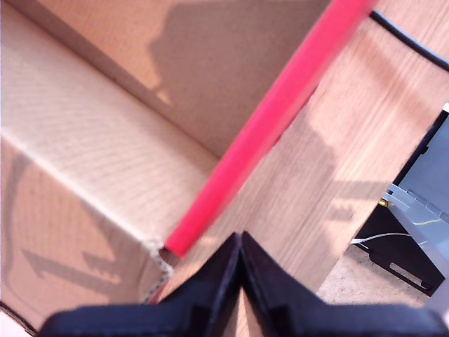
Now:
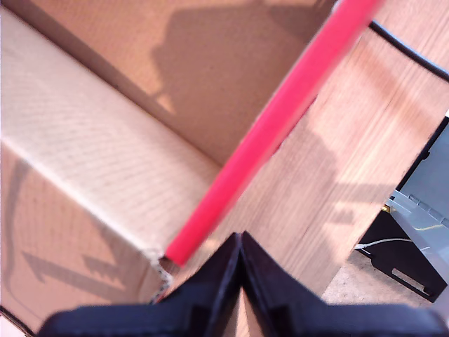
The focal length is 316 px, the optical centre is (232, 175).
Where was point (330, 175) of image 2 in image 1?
[328, 167]
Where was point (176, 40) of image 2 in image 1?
[172, 31]
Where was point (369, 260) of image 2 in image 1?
[367, 254]
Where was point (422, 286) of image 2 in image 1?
[420, 280]
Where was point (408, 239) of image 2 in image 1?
[406, 233]
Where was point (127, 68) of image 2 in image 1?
[122, 59]
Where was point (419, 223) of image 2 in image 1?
[418, 218]
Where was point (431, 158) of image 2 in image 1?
[430, 152]
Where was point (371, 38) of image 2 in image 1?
[370, 28]
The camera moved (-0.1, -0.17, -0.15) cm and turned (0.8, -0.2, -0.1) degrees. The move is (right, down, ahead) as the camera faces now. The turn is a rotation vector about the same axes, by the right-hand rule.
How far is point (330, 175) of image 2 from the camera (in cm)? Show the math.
Match in image 1: (328, 167)
Lens distortion: small
Without the rotation = (328, 167) rotated by (-0.8, 0.2, 0.1) degrees = (329, 172)
Shift in y = 172 - 175 = -3 px, too small to triangulate
Estimated depth: about 18.2 cm
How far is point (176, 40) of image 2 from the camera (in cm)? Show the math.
Match in image 1: (172, 31)
Lens distortion: small
Without the rotation = (172, 31) rotated by (-0.8, 0.2, 0.1) degrees = (174, 36)
Shift in y = 36 - 40 = -4 px, too small to triangulate
Estimated depth: about 19.0 cm
